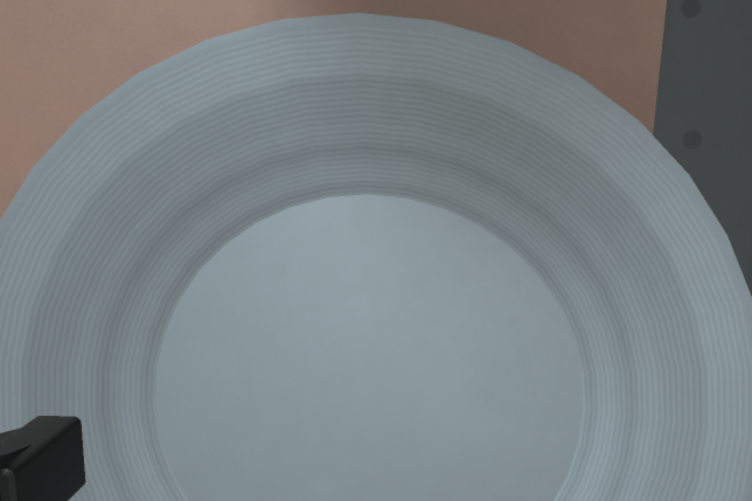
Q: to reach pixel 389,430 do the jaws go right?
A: no
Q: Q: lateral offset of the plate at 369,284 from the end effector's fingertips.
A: left by 2.4 cm
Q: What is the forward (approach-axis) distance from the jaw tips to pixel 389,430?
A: 9.6 cm
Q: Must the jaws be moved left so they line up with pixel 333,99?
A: yes
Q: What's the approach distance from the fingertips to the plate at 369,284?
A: 9.6 cm
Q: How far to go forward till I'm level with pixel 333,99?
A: 8.5 cm
